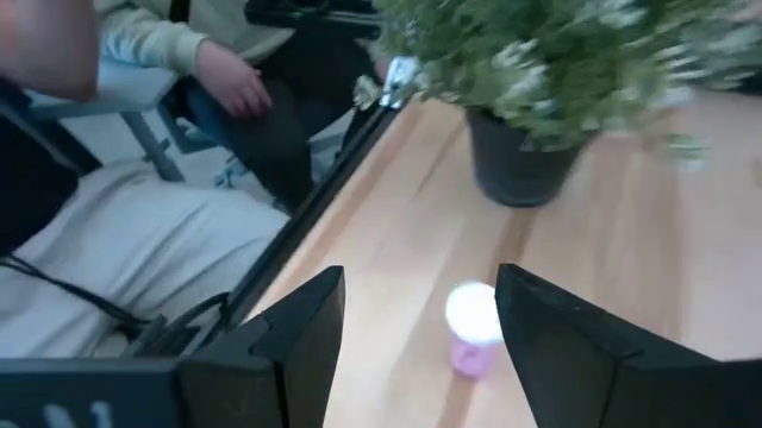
L/R offset from the fingertips to the small pink bottle at (472, 328): 24mm to the right
depth of the small pink bottle at (472, 328): 159mm
vertical error from the gripper's centerline to the small pink bottle at (472, 328), wrist view: 43mm down
